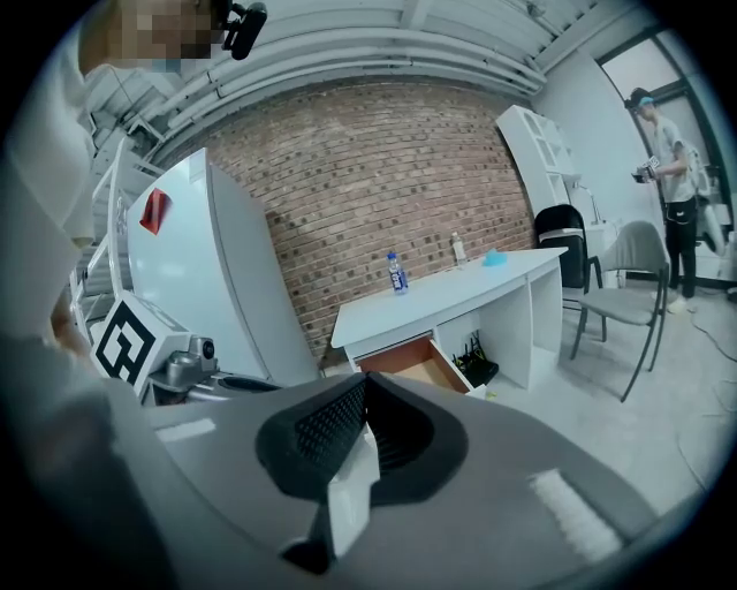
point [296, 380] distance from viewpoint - 27.3 inches
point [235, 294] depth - 18.7 inches
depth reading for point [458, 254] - 43.0 inches
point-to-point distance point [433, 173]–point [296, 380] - 58.8 inches
